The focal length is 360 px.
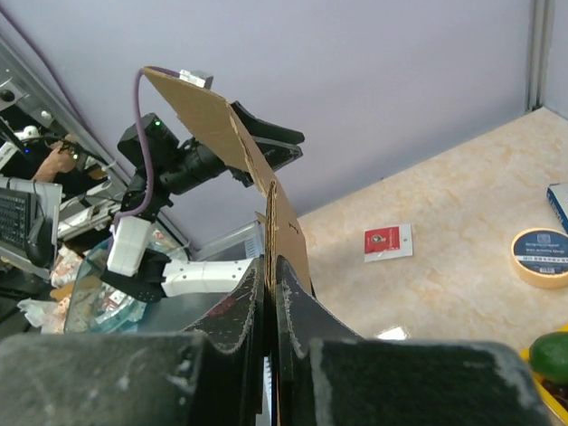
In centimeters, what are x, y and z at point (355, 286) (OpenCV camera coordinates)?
(15.6, 15.9, 76.9)

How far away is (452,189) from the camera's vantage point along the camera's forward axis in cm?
83.6

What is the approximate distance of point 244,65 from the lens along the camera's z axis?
2.456 feet

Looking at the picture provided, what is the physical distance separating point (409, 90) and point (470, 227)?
359 millimetres

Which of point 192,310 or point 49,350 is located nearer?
point 49,350

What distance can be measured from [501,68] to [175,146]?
82.4cm

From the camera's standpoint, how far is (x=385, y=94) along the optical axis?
856 millimetres

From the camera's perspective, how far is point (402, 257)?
0.77m

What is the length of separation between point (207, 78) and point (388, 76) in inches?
20.63

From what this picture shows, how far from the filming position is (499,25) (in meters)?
0.80

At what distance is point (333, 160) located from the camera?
950 mm

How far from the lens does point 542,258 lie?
24.05 inches

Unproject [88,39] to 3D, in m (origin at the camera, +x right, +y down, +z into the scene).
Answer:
(-0.366, -0.325, 0.656)

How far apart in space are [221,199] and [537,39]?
85.0 centimetres

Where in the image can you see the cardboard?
(269, 208)

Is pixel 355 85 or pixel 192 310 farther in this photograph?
pixel 192 310

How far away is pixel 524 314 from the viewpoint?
0.60 meters

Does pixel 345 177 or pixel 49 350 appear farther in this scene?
pixel 345 177
